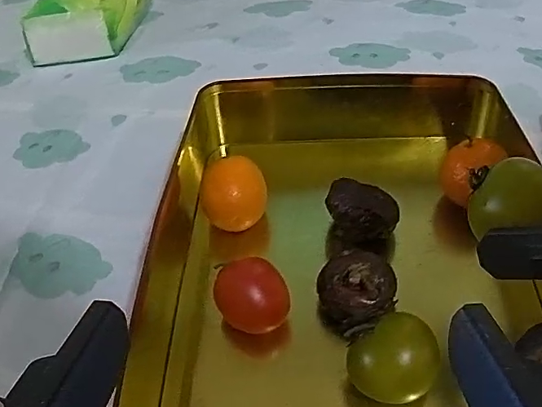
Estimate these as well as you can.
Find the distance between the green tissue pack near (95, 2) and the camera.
~16.3 in

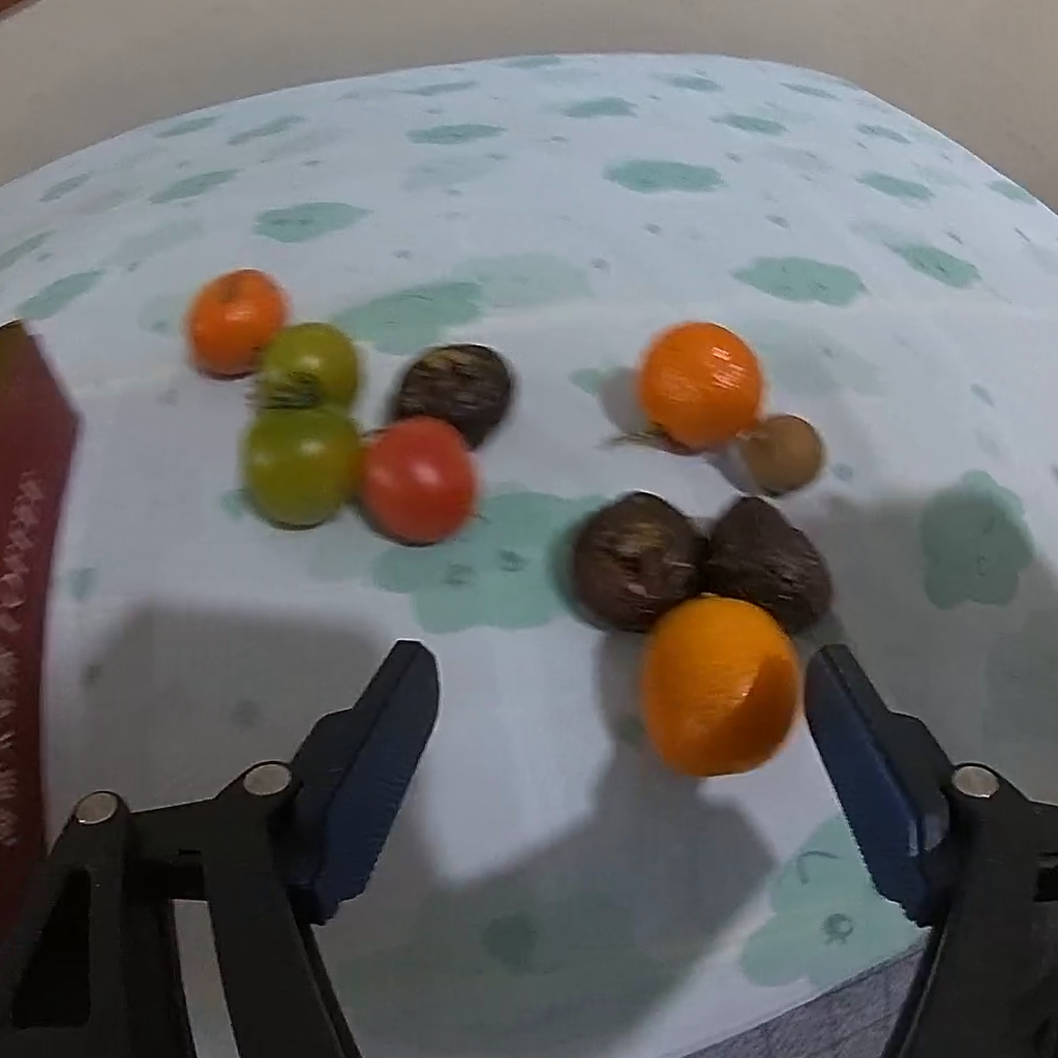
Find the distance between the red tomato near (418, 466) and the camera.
~6.2 in

